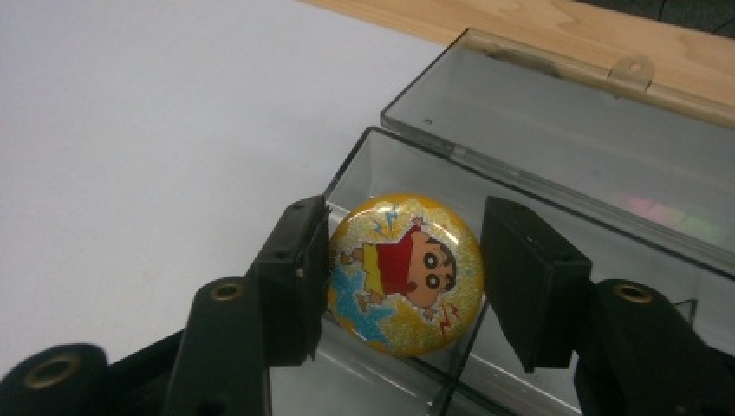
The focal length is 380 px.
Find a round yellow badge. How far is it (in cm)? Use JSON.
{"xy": [403, 274], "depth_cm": 8.5}
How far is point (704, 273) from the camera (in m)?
0.114
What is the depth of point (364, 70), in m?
0.210
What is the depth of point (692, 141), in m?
0.181
